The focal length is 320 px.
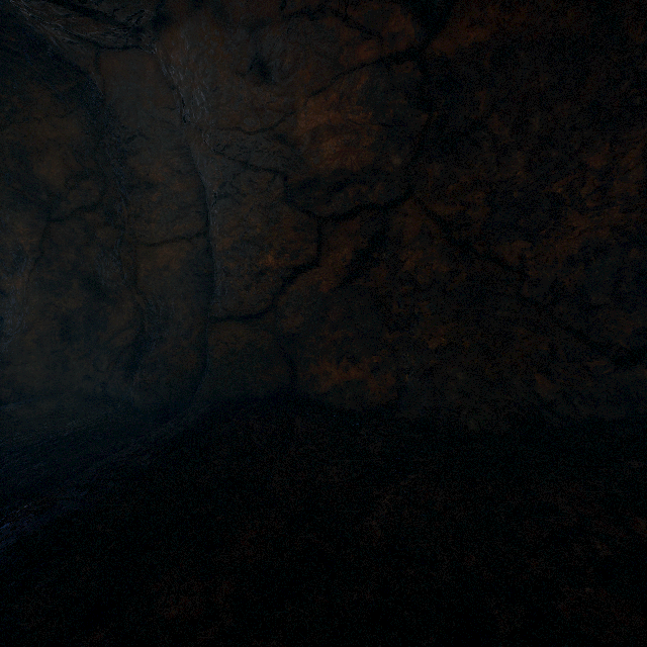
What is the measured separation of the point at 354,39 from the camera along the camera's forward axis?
3482 millimetres

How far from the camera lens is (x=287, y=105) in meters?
3.96

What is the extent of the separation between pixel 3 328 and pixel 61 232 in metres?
2.67

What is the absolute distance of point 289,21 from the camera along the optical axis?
11.4 feet

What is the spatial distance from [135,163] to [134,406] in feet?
11.6

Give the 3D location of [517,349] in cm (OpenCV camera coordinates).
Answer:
(201, 27, 336)

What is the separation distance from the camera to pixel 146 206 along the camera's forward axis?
16.1 ft

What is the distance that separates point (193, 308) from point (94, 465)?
7.63 feet

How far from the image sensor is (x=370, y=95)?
3760 mm

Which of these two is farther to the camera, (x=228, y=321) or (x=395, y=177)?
(x=228, y=321)

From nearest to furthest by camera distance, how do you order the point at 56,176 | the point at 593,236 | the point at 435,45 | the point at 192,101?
the point at 435,45, the point at 593,236, the point at 192,101, the point at 56,176

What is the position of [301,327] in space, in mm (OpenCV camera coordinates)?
(-297, 48, 4426)

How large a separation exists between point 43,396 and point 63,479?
10.00 ft

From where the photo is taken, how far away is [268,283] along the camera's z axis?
14.5 feet

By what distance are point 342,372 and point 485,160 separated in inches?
116

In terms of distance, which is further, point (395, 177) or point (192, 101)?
point (192, 101)

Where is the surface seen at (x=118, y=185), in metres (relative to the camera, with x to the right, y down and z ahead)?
(-3.14, -2.12, 4.96)

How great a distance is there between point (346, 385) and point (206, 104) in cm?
399

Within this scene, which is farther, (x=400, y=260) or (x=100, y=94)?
(x=100, y=94)

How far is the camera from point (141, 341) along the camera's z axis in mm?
5391

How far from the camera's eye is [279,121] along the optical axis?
4.00m

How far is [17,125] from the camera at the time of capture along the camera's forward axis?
15.9ft

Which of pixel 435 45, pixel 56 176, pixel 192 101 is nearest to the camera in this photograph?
pixel 435 45
